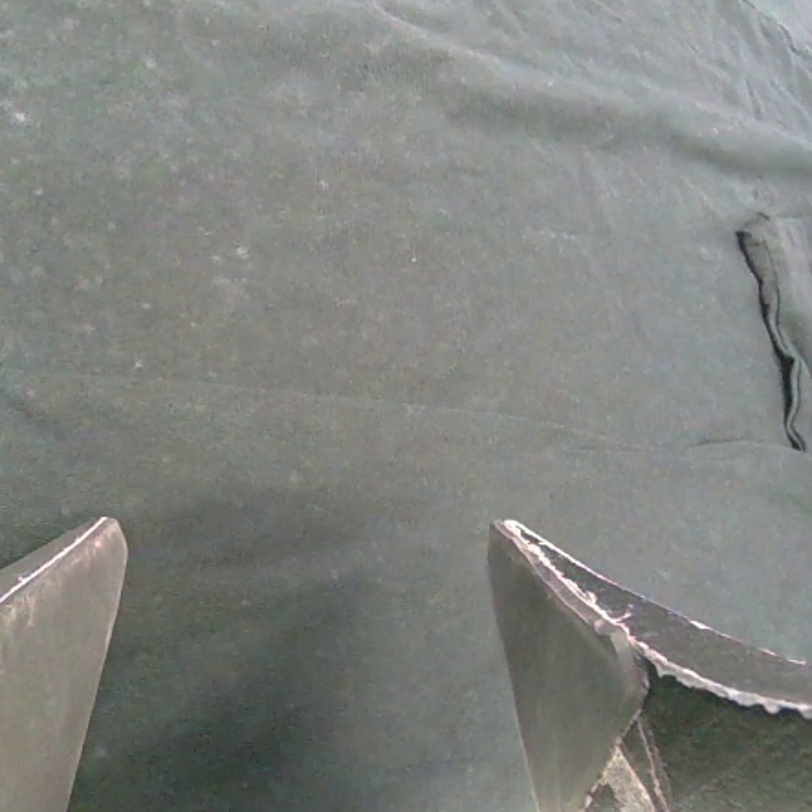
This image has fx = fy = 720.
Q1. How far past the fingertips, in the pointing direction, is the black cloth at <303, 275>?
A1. About 3.2 in.

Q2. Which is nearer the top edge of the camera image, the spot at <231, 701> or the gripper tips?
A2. The gripper tips.

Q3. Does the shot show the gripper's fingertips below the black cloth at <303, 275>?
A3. Yes.

